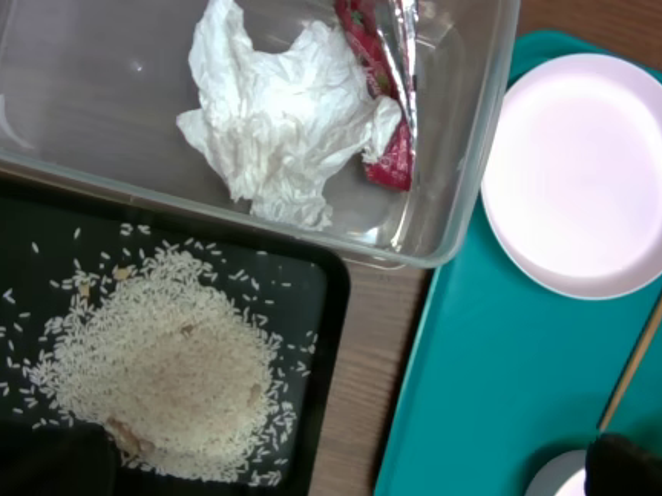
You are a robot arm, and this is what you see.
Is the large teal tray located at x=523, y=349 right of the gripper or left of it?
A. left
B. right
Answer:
B
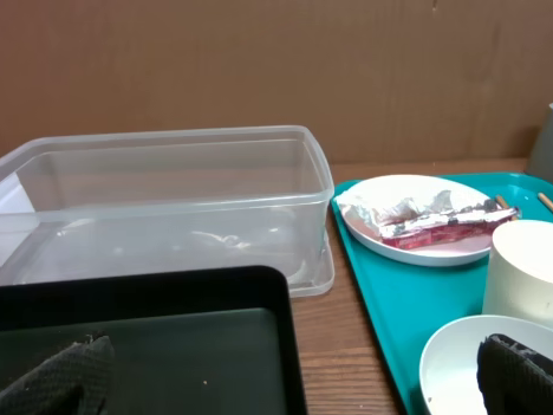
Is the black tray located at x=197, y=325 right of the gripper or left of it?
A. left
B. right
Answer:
A
